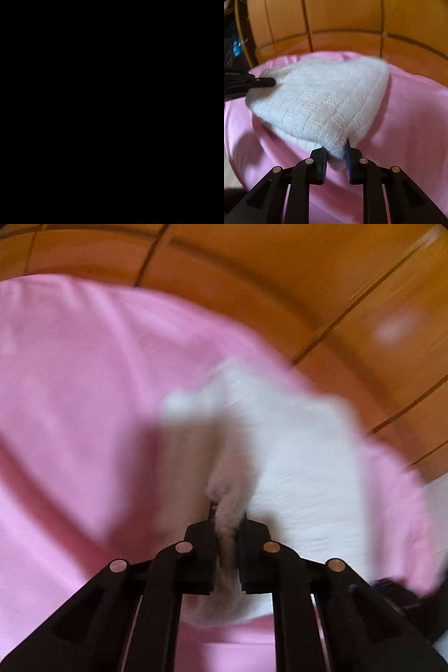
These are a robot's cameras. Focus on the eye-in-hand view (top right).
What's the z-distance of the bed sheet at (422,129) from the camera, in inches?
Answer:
The bed sheet at (422,129) sits about 6.3 inches away.
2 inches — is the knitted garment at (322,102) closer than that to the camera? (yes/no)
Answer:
no
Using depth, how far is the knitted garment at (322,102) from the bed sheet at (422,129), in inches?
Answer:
8.0 inches or so.
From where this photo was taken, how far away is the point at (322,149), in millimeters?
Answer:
Looks like 97 millimeters.
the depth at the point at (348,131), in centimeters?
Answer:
11.3 centimeters, roughly.
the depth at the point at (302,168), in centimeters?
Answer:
6.4 centimeters from the camera.
